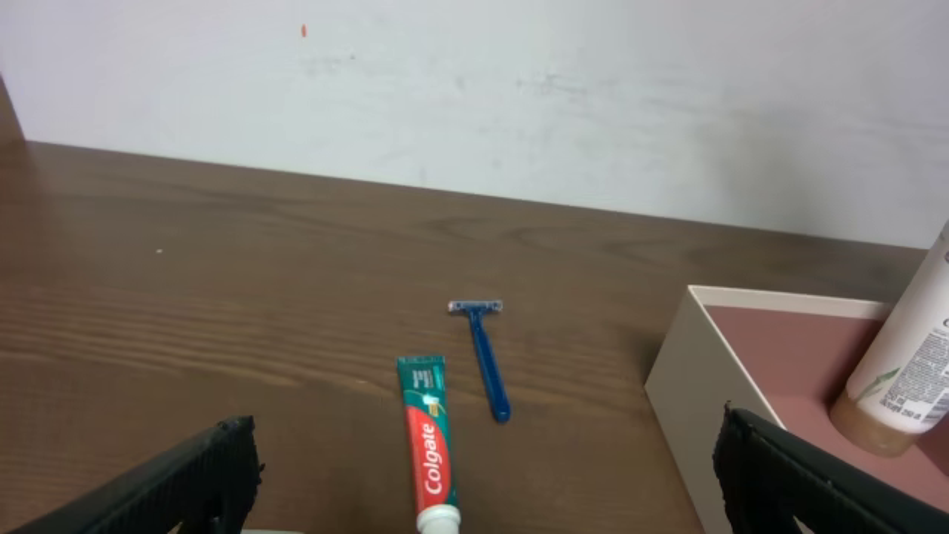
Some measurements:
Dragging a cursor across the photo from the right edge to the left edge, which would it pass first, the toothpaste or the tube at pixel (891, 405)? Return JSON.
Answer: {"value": "the tube"}
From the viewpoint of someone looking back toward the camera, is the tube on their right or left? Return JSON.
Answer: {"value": "left"}
